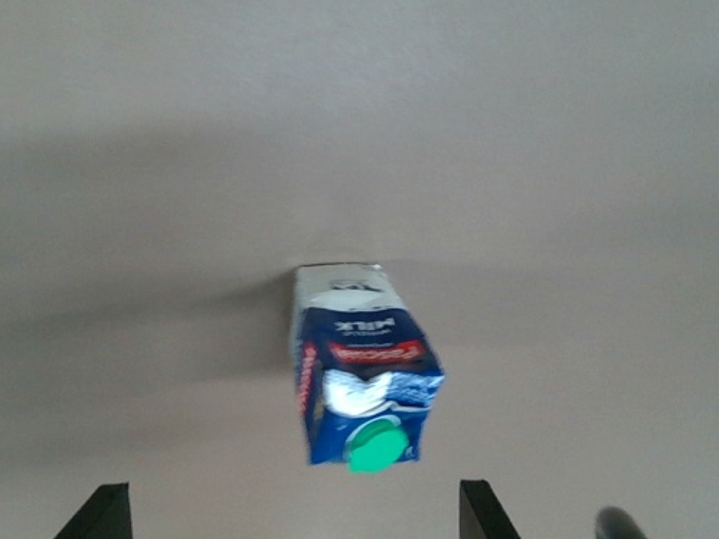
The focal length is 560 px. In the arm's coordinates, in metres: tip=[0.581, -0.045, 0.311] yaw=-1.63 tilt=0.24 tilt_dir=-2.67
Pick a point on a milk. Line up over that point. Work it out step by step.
Milk: pixel (365, 379)
Spot straight below the gripper: (267, 240)
Gap right in the image ≈ 0.044 m
Gap up in the image ≈ -0.027 m
Image right, in the arm's axes = (cos(yaw), sin(yaw)) = (cos(-1.63), sin(-1.63)) = (-0.059, -0.998)
Image up, in the arm's axes = (-sin(yaw), cos(yaw)) = (0.998, -0.059)
Move = gap right × image right + gap up × image up = 0.044 × (-0.059, -0.998) + (-0.027) × (0.998, -0.059) = (-0.030, -0.042) m
New position = tip + move = (0.581, -0.045) + (-0.030, -0.042) = (0.551, -0.087) m
Length of the move = √((-0.030)² + (-0.042)²) = 0.052 m
Lined up before moving (within 0.02 m)? 0.052 ≥ 0.02, so no
